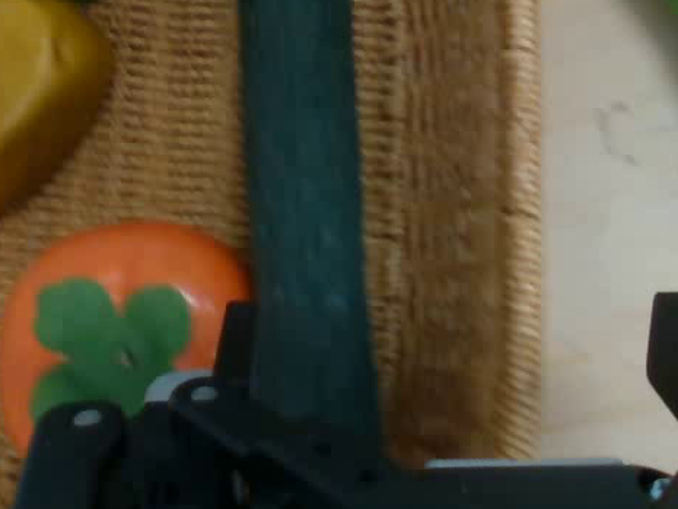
Taking depth into account, what's the distance between the spot at (x=477, y=204) and the cucumber at (x=302, y=210)? Answer in a sentence.

I get 53 millimeters.

Tell me the distance between the spot at (x=623, y=242) and the spot at (x=305, y=219). Tell me briefly.

103 millimeters or so.

How much is the distance from the spot at (x=196, y=254) to the spot at (x=468, y=288)? Tell me briefly.

Looks like 85 millimeters.

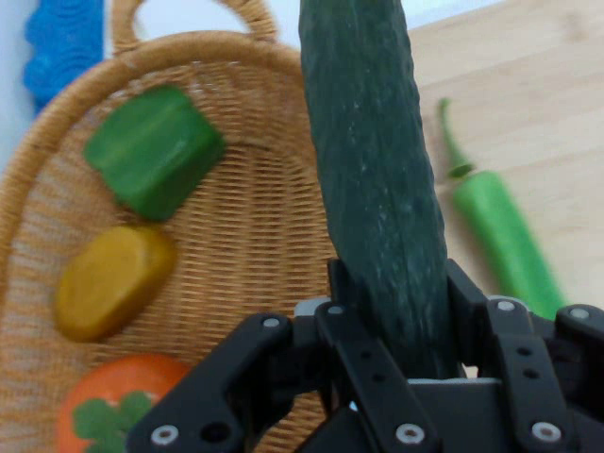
Taking depth into account, what's the distance between the green pepper at (x=151, y=161) and the basket at (x=235, y=254)? Answer in a sentence.

I get 84 millimeters.

Tell me the distance between the cucumber at (x=377, y=188) and the spot at (x=174, y=91). Tell me briefly.

235 millimeters or so.

How much is the distance from the spot at (x=244, y=237) to the yellow pepper at (x=111, y=279)? Tell me briefly.

Looks like 89 millimeters.

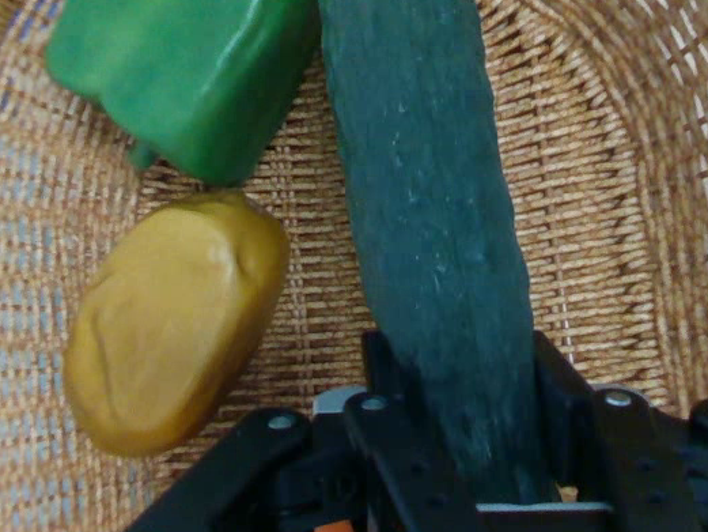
Taking depth into account, what's the distance between the yellow-brown potato at (x=173, y=321) and the green bell pepper at (x=181, y=56)? Answer in a sentence.

I get 73 millimeters.

Tell me the distance between the cucumber at (x=432, y=217) and the spot at (x=609, y=104). Tell me briefly.

111 millimeters or so.

How much is the distance from the spot at (x=230, y=207) to the spot at (x=301, y=321)? Tell me briefly.

Looks like 53 millimeters.

